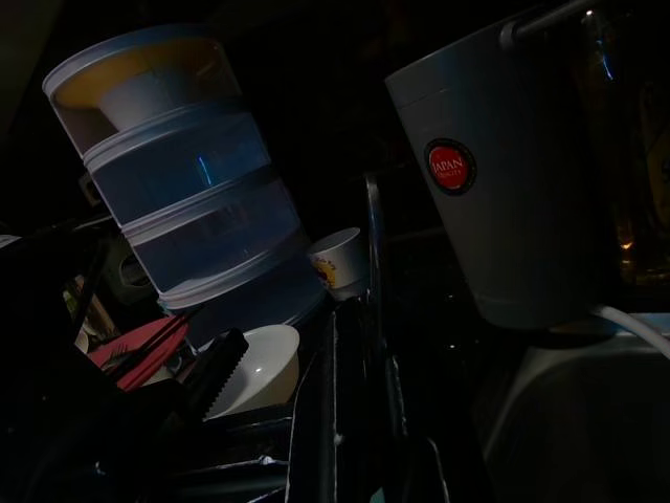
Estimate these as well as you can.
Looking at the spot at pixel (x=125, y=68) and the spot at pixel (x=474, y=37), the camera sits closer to the spot at pixel (x=474, y=37).
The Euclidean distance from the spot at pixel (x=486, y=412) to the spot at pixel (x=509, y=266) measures 4.5 in.
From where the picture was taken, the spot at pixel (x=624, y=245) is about 13.7 in away.
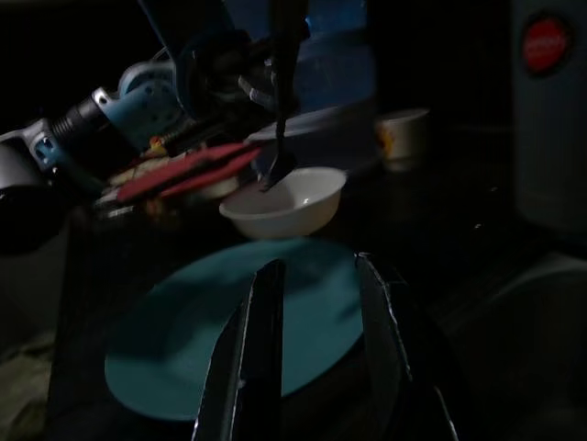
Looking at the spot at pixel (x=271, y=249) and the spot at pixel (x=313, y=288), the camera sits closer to the spot at pixel (x=313, y=288).
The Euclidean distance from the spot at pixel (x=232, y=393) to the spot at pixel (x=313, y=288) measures 10.6 in.
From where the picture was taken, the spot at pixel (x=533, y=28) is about 10.6 in away.
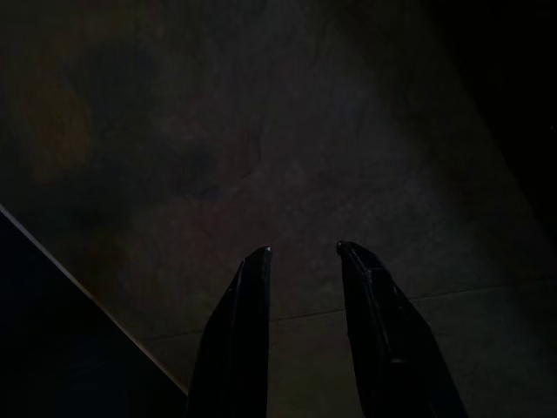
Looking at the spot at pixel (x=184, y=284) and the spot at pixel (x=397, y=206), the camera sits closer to the spot at pixel (x=397, y=206).
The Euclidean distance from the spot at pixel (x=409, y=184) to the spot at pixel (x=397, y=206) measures 0.7 in.
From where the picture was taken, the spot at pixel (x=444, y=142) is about 7.6 in away.
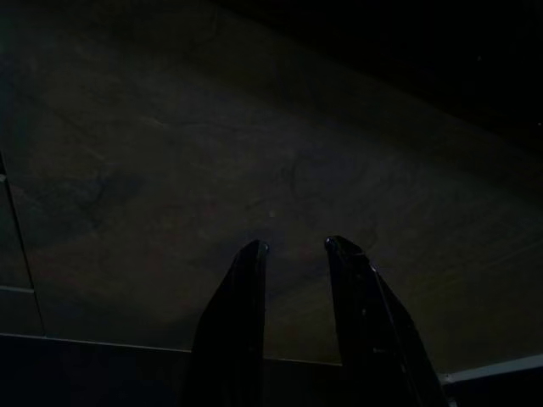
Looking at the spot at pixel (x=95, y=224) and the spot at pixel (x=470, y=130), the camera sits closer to the spot at pixel (x=470, y=130).
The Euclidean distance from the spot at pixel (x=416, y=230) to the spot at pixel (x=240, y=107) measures 7.2 in.
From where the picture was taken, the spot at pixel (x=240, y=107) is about 7.5 in away.
